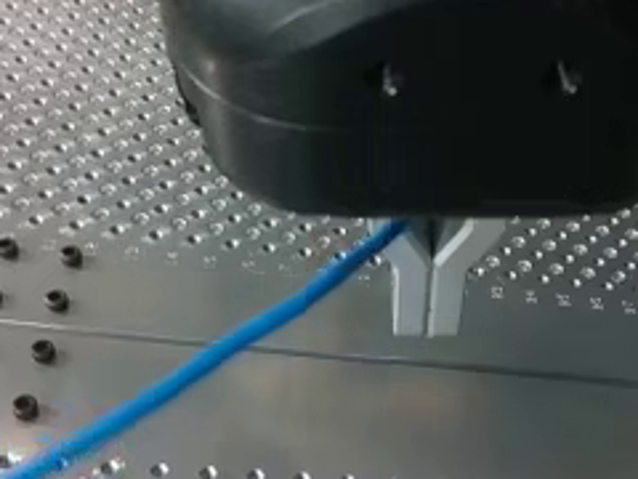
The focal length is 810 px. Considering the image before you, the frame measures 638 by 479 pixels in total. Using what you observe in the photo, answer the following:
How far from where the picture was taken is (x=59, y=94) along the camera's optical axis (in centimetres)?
51.1

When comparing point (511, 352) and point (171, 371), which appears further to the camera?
point (511, 352)

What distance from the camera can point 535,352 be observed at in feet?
1.377

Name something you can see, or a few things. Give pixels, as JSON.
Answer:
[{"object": "blue cable", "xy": [195, 363]}]

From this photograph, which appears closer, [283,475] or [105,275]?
[283,475]

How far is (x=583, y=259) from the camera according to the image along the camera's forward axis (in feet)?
1.572

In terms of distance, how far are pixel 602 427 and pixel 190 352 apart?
0.673ft

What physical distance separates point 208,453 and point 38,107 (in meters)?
0.254

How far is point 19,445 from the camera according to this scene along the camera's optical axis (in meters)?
0.337

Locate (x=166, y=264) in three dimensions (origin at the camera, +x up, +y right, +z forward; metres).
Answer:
(-0.013, -0.079, 0.422)

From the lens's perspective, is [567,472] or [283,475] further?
[567,472]

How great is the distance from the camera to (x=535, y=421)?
387mm

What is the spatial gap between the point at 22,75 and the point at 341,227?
0.221 m

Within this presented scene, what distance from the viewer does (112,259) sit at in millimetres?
419

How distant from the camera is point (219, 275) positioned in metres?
0.422

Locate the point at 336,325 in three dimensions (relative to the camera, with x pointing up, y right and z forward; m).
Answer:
(-0.044, 0.009, 0.411)

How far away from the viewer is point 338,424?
14.47 inches
